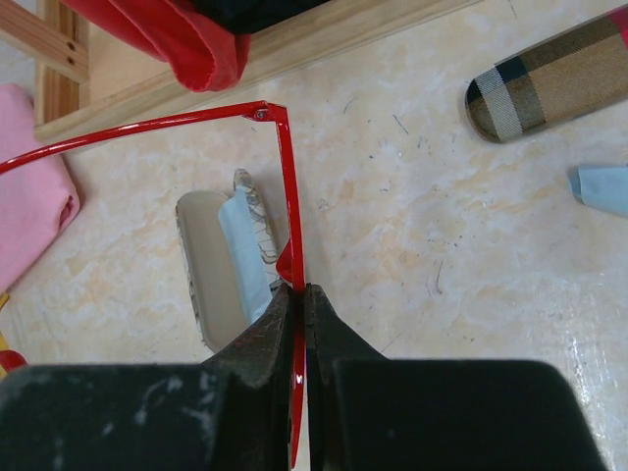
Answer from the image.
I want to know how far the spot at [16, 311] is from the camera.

49.4 cm.

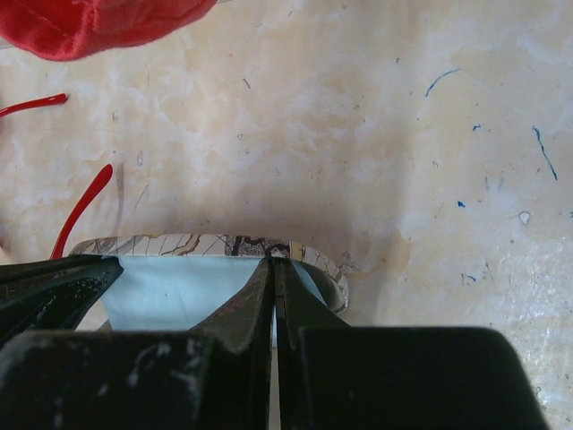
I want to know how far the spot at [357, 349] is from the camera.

3.3 cm.

